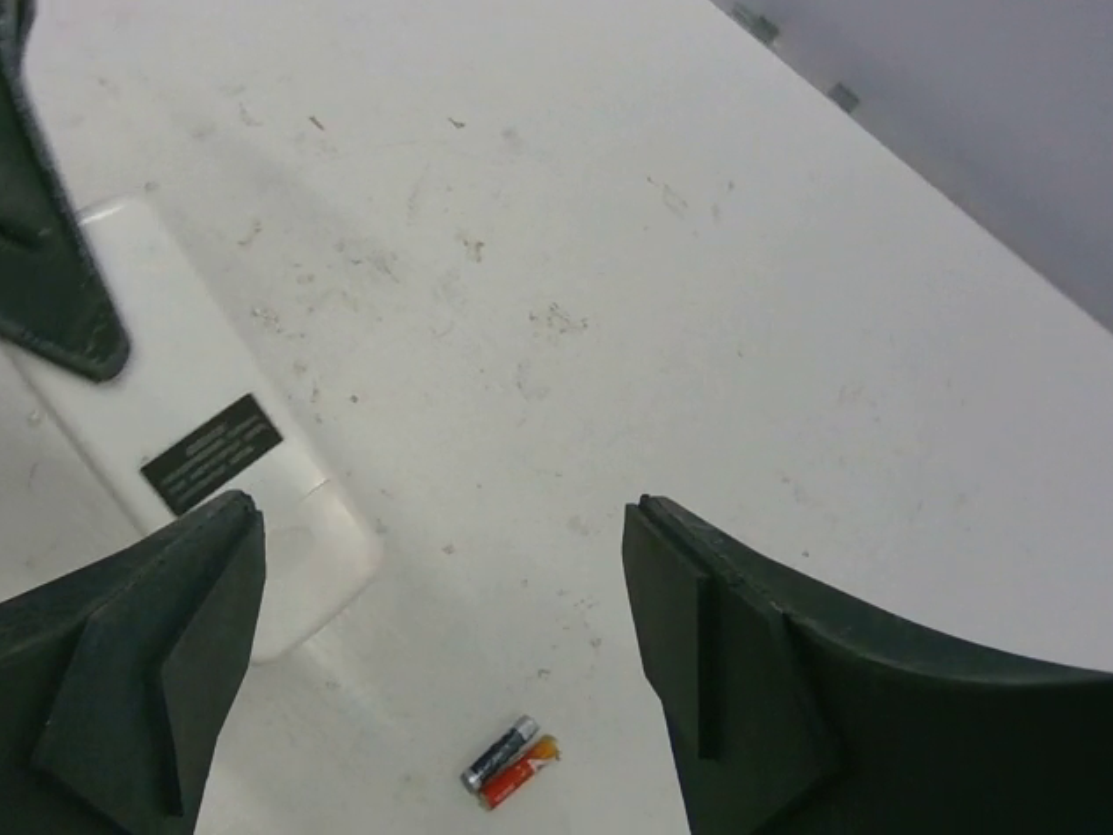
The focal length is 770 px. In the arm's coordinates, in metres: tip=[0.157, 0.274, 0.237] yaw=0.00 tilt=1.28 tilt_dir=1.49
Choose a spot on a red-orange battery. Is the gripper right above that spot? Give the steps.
Red-orange battery: at (538, 756)
Where the gripper would land: (368, 583)
Gap right in the image ≈ 0.107 m
Gap up in the image ≈ -0.052 m
Image right, in the arm's axes = (cos(yaw), sin(yaw)) = (cos(0.00), sin(0.00)) = (1.000, 0.000)
Image up, in the arm's axes = (-sin(yaw), cos(yaw)) = (0.000, 1.000)
Move = gap right × image right + gap up × image up = 0.107 × (1.000, 0.000) + (-0.052) × (0.000, 1.000) = (0.107, -0.052) m
New position = tip + move = (0.157, 0.274) + (0.107, -0.052) = (0.264, 0.222) m
Length of the move = √(0.107² + (-0.052)²) = 0.119 m
Lined up (within 0.02 m)? 0.119 ≥ 0.02, so no
